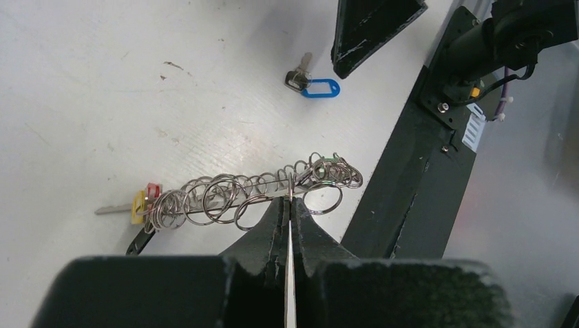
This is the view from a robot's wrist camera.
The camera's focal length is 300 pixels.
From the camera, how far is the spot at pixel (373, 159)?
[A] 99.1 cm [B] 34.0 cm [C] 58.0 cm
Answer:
[B] 34.0 cm
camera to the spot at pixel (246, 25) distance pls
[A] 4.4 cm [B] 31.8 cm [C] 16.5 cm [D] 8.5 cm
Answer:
[B] 31.8 cm
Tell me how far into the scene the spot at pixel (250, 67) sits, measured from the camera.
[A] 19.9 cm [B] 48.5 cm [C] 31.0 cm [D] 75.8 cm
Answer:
[C] 31.0 cm
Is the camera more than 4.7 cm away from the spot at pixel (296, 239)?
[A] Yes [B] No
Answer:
[A] Yes
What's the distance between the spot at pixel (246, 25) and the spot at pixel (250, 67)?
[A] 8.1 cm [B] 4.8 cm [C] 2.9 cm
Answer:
[B] 4.8 cm
